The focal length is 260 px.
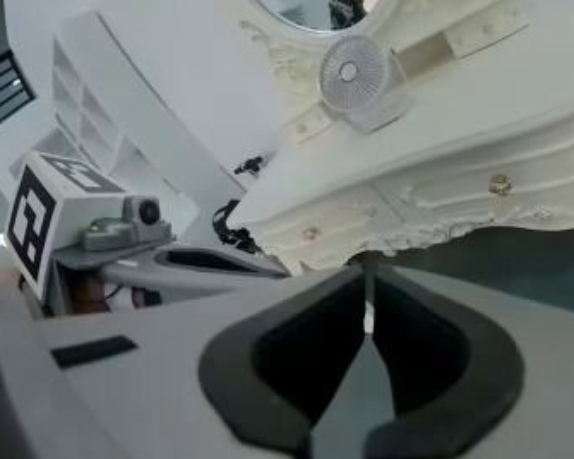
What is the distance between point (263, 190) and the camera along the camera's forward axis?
2.443ft

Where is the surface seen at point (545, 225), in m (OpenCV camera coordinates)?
(0.391, 0.026, 0.282)

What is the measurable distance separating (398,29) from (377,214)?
0.466 metres

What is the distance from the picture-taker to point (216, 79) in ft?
3.120

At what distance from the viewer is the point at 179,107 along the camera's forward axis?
121.8 centimetres

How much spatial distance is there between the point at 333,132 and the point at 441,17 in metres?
0.392

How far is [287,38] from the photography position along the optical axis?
0.628 metres

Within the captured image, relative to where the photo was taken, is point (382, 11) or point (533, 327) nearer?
point (533, 327)

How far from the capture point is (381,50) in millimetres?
338

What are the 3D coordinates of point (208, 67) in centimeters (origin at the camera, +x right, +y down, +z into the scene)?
(-35.2, -60.4, 92.6)

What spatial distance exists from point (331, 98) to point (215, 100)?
78.6 cm

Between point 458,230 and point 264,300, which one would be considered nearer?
point 264,300

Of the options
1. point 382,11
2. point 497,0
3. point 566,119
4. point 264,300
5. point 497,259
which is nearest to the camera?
point 264,300

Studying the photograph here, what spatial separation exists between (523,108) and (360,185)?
27.8 centimetres

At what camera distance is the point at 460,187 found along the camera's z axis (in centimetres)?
32.9

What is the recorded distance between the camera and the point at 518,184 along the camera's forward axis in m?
0.259

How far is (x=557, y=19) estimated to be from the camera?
179 mm

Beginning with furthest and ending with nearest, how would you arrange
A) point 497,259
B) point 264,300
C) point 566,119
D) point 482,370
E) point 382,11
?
point 497,259
point 382,11
point 566,119
point 264,300
point 482,370

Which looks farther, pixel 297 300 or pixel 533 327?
pixel 297 300

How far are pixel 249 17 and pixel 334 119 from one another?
1.347 ft

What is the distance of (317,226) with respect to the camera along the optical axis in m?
0.584

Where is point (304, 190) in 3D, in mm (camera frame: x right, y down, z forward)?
(32, -75, 521)

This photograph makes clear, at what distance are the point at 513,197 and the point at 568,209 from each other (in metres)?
0.093
